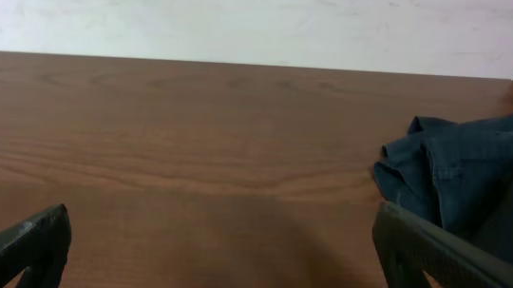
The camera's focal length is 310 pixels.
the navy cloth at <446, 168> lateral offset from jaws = 215 millimetres right
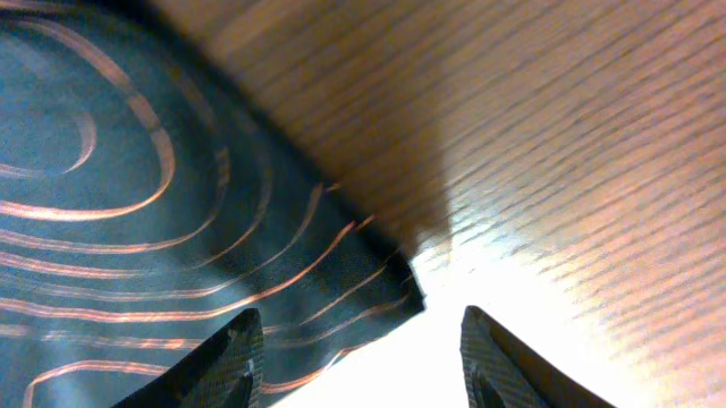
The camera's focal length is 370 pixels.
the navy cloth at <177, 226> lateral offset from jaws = 49 millimetres left
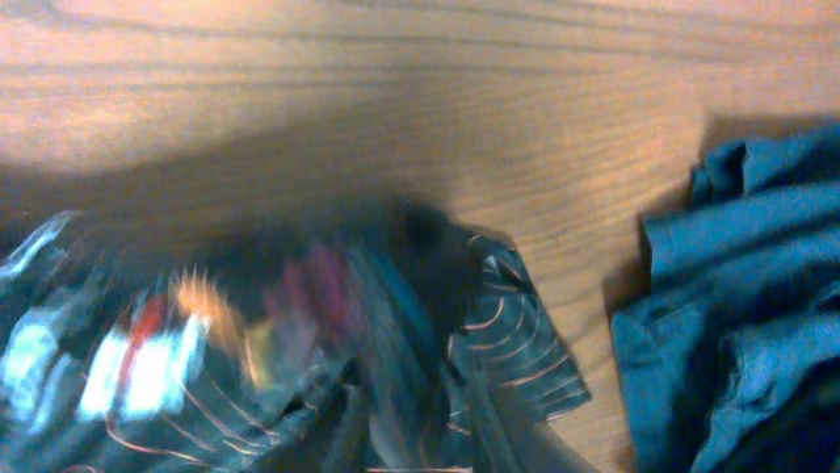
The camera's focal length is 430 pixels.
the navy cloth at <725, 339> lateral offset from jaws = 157 millimetres right
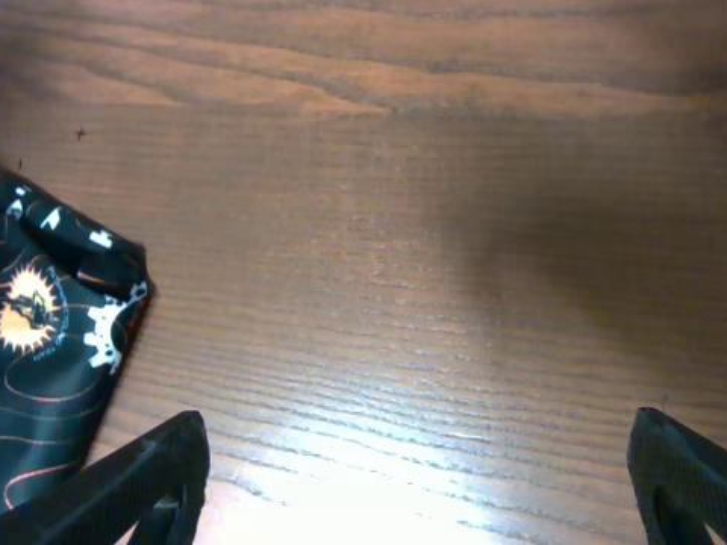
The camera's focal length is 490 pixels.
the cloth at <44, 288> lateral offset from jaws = 171 millimetres left
